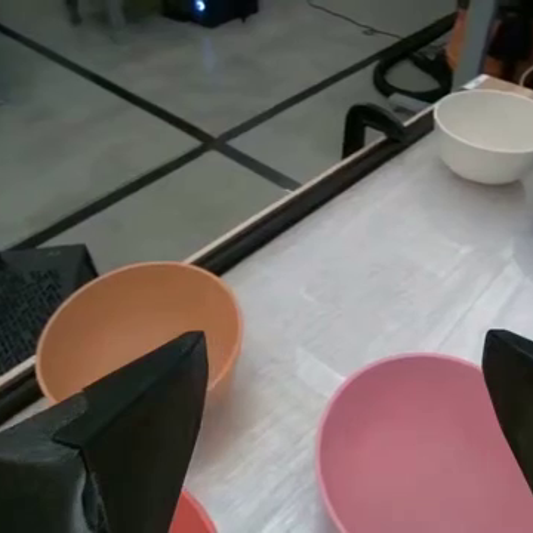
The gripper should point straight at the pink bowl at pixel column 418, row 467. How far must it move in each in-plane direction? right by 7.2 cm / down by 19.2 cm
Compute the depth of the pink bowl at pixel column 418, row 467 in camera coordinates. about 33.8 cm
